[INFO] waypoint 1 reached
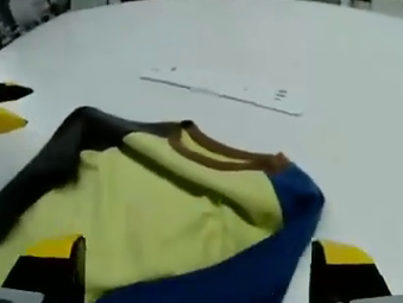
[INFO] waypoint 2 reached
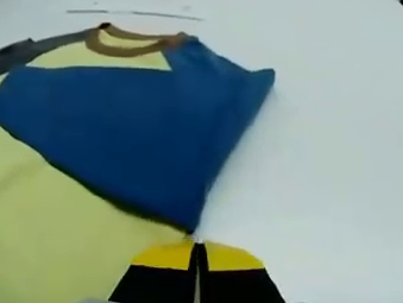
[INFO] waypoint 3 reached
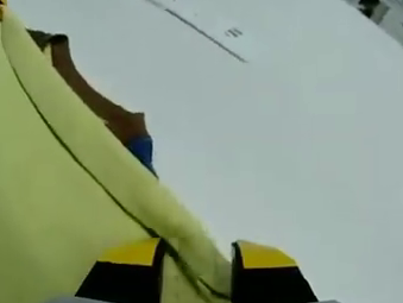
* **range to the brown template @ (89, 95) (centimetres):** 17
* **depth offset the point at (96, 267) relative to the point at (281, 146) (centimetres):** -11
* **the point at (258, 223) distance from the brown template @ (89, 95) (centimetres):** 14
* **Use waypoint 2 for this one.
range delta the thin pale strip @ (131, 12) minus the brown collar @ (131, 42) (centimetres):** 8
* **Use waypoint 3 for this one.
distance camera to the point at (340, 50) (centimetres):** 33
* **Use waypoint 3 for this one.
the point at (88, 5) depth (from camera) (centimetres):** 24
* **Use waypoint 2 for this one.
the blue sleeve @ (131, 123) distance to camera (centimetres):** 18
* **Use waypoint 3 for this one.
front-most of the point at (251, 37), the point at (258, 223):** point at (258, 223)
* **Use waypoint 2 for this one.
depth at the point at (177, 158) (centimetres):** 15
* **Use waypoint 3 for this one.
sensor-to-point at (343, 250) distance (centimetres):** 15
